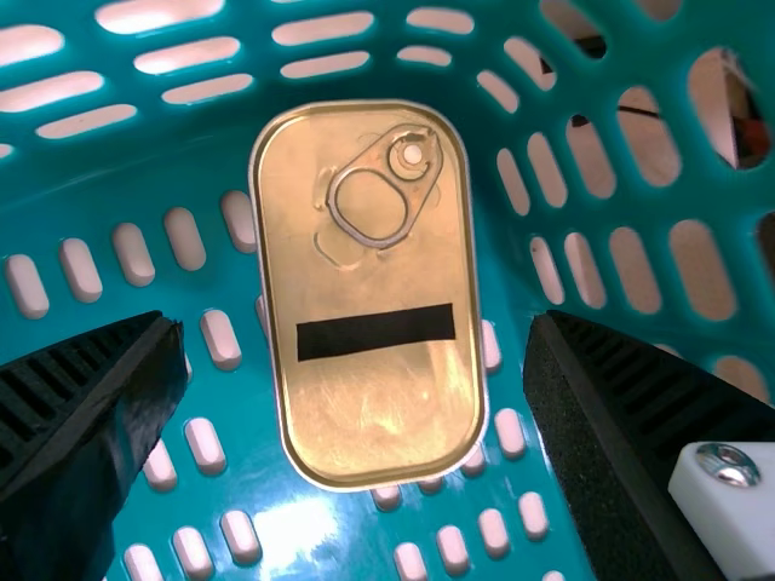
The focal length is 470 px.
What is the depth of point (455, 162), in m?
0.126
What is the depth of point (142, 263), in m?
0.158
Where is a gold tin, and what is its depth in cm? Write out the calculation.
Location: (359, 182)
Endpoints: (350, 102), (392, 483)
Span in the image = sqrt((392 - 350)^2 + (483 - 102)^2) = 383 px
Actual span: about 10.2 cm
Depth = focal length * actual span / span in the image = 470 * 10.2 / 383 = 12.5 cm
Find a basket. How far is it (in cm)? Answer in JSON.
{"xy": [130, 130], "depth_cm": 14.1}
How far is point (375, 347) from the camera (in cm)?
12.7
